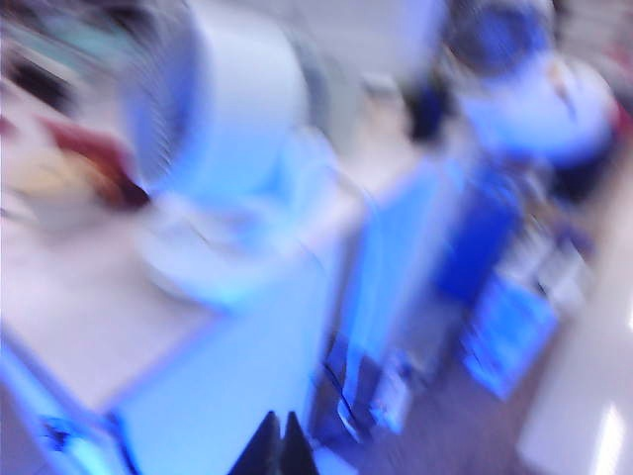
> Could you estimate how far point (614,365) is from the camera in cm? Round it.
151 centimeters.
> What distance is there between point (306,193) and point (338,440) in cm? Round it.
94 centimeters.
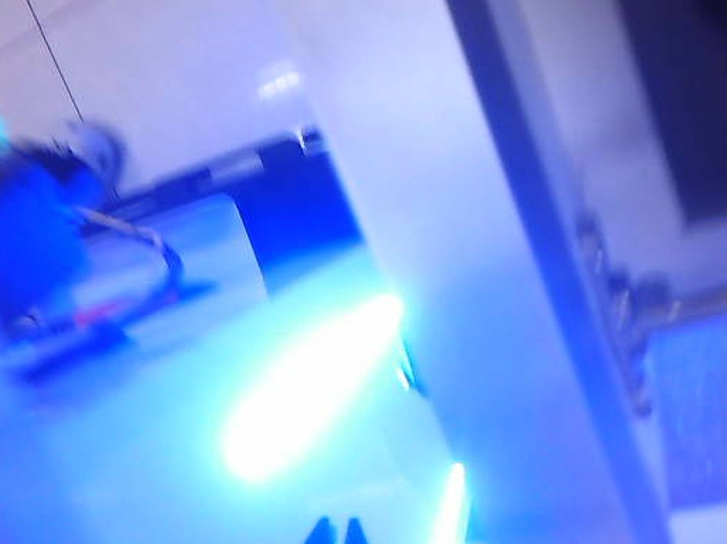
> Could you estimate how far point (714,444) is from the camera in cm? Round it.
80 centimeters.
> What distance is there between point (723,493) and point (714,444) in cm? Round it.
7 centimeters.
